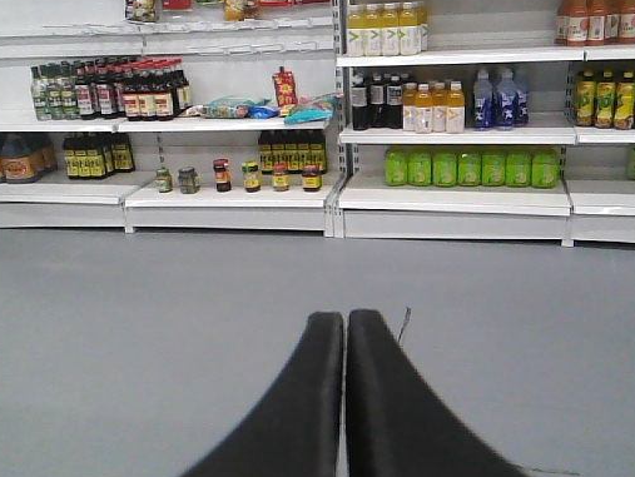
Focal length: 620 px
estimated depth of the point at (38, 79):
2.705 m
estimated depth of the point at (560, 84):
2.434 m
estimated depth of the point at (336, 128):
2.694 m
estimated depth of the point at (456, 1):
2.370 m
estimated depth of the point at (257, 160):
2.813 m
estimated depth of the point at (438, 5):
2.388 m
